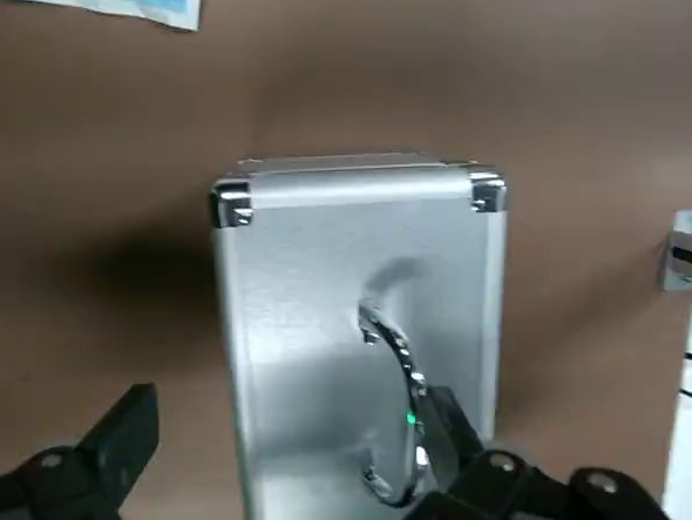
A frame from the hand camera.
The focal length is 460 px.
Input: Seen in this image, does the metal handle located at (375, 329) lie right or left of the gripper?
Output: Right
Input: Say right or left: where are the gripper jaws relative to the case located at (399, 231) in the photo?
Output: Left
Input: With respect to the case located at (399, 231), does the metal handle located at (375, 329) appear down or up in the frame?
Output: Down
